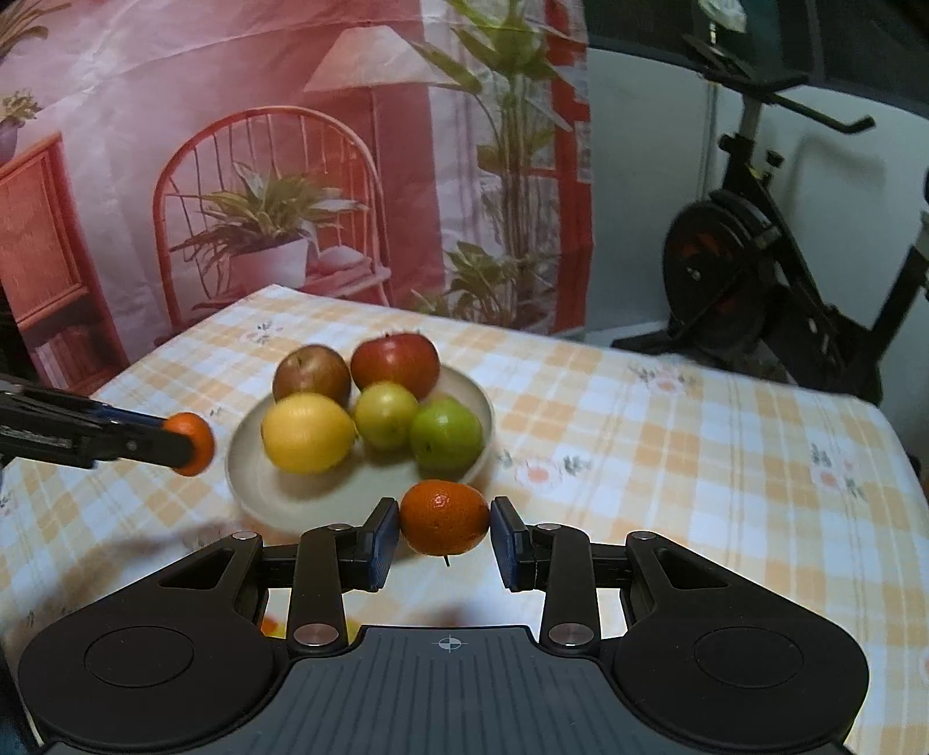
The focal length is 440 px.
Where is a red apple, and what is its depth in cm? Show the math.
Location: (398, 358)
Endpoints: (352, 355), (439, 369)
Size in pixels = √((439 − 352)² + (369 − 355)²) = 88 px
True size ≈ 6.8 cm
Distance from the camera = focal length × true size / size in pixels = 440 × 6.8 / 88 = 34.0 cm
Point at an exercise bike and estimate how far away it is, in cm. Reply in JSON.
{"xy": [727, 245], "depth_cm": 95.7}
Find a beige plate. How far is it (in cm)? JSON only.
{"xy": [285, 502], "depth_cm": 27.8}
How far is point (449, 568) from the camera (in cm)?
23.3
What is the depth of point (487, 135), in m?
0.729
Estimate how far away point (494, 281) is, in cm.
90.8
